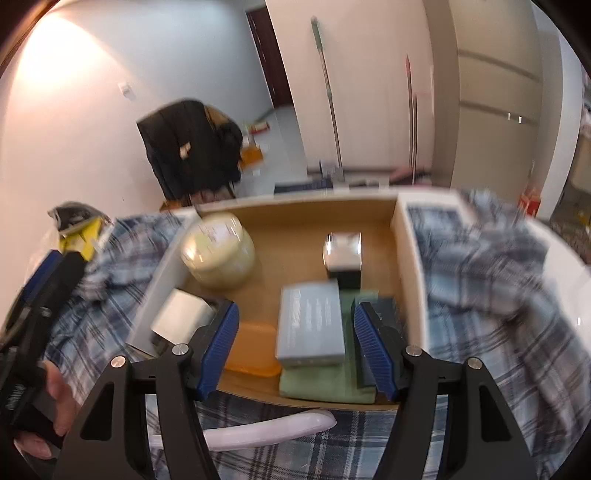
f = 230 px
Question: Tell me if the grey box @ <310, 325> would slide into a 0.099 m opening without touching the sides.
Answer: Yes

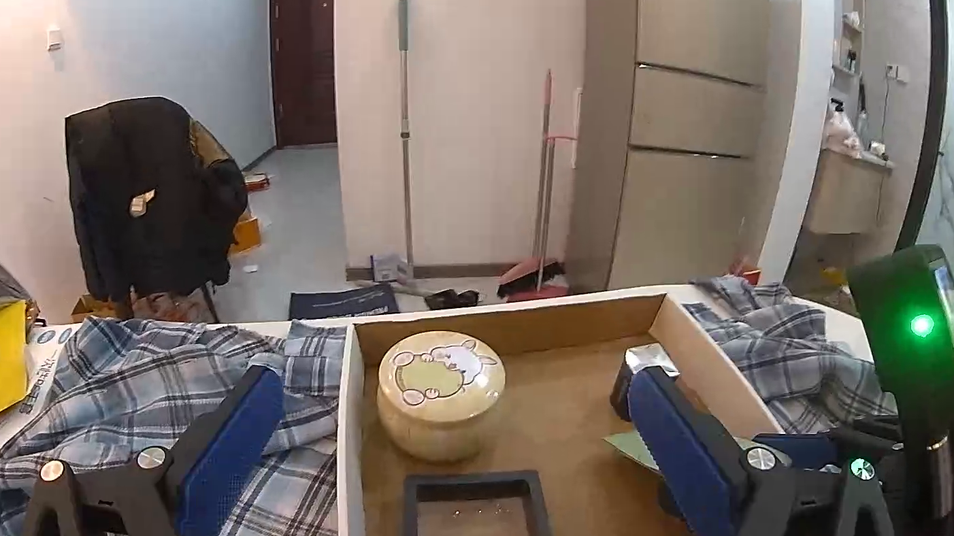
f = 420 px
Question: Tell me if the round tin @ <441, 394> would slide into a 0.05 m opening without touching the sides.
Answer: No

